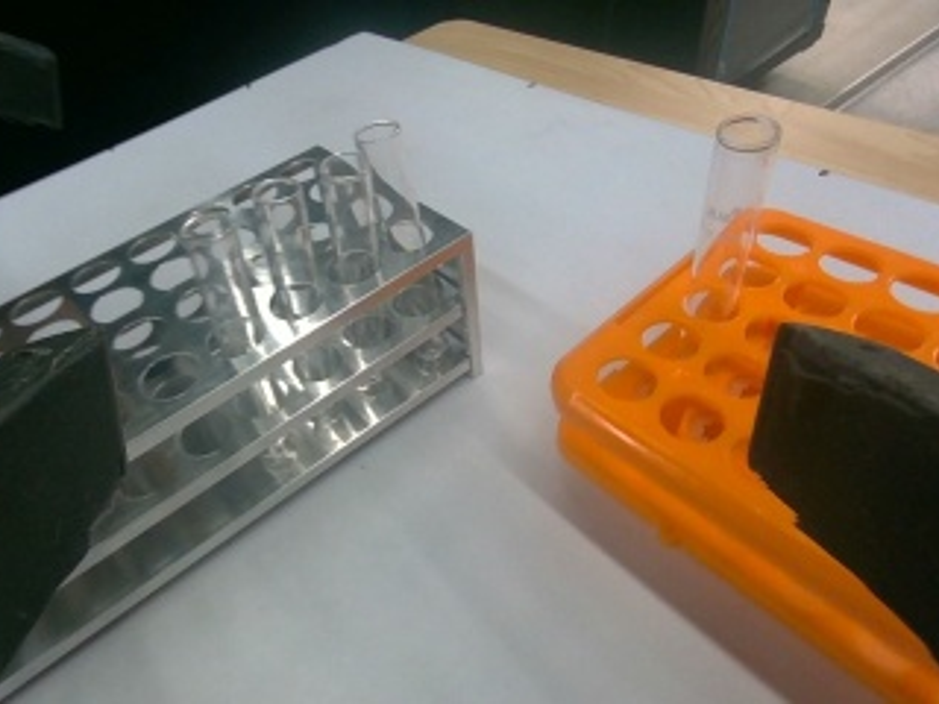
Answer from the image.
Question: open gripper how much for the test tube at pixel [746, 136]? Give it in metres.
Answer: 0.015 meters

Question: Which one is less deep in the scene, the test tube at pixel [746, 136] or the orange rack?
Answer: The test tube

